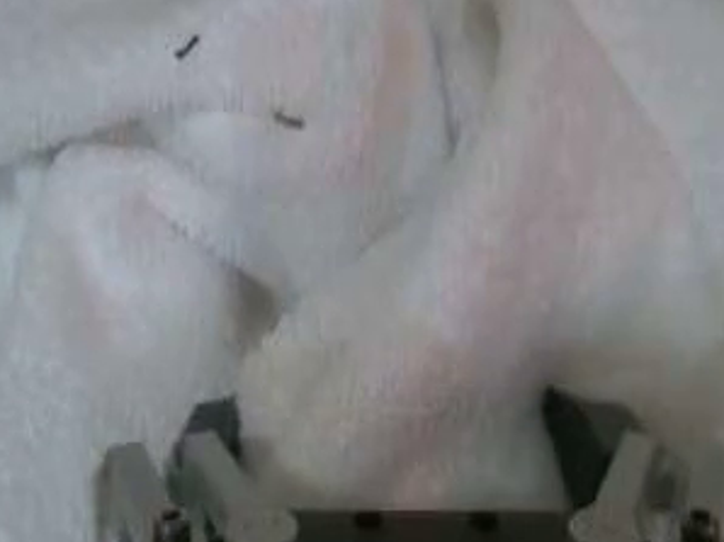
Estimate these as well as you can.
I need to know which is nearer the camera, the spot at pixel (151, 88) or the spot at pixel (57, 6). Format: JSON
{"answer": "spot at pixel (151, 88)"}
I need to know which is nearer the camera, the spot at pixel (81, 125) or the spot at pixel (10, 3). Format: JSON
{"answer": "spot at pixel (81, 125)"}
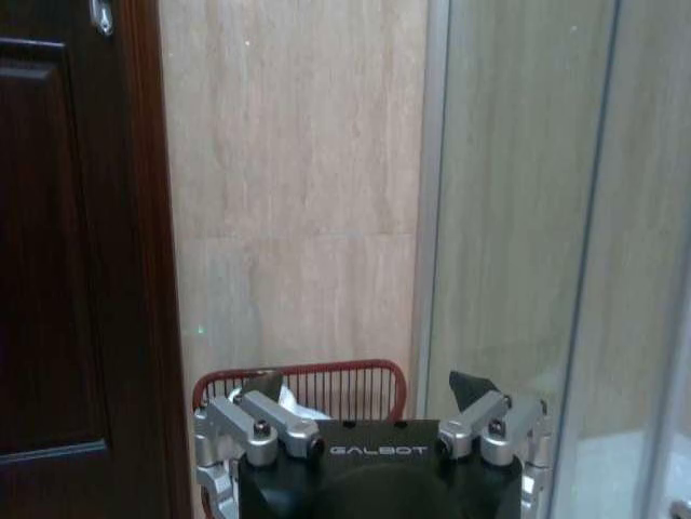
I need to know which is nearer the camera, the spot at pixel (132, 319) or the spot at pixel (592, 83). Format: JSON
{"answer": "spot at pixel (592, 83)"}
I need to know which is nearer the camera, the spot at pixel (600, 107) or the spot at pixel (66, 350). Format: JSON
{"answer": "spot at pixel (600, 107)"}
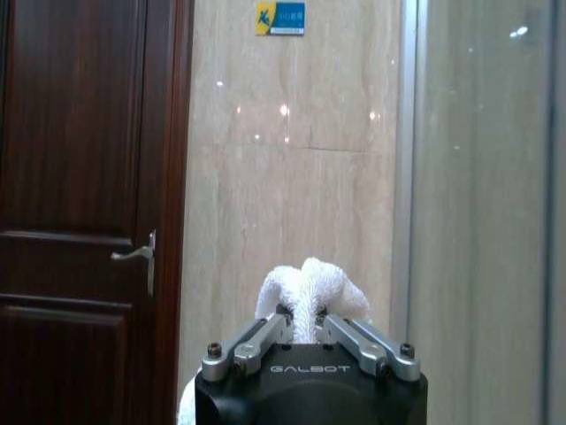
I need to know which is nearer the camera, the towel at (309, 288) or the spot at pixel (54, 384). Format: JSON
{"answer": "towel at (309, 288)"}
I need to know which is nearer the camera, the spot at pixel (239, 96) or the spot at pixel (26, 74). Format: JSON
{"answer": "spot at pixel (239, 96)"}
